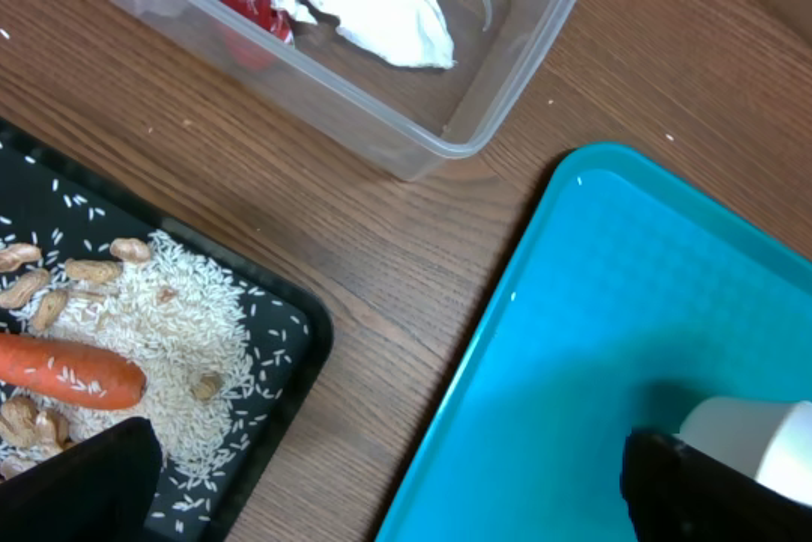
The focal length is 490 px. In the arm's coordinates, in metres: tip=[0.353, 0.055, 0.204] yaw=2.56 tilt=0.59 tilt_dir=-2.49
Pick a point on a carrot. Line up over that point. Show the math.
Carrot: at (32, 362)
Going straight down, the gripper lands at: (318, 359)
Error right in the picture ≈ -0.149 m
Error up in the picture ≈ 0.000 m
Picture right, in the arm's axes = (cos(yaw), sin(yaw)) = (cos(2.56), sin(2.56)) = (-0.836, 0.549)
Picture up, in the arm's axes = (-sin(yaw), cos(yaw)) = (-0.549, -0.836)
Move = error right × picture right + error up × picture up = -0.149 × (-0.836, 0.549) + 0.000 × (-0.549, -0.836) = (0.125, -0.082) m
Target = tip + move = (0.353, 0.055) + (0.125, -0.082) = (0.478, -0.027) m
Length of the move = √(0.125² + (-0.082)²) = 0.149 m
Already lined up (within 0.02 m)? 0.149 ≥ 0.02, so no
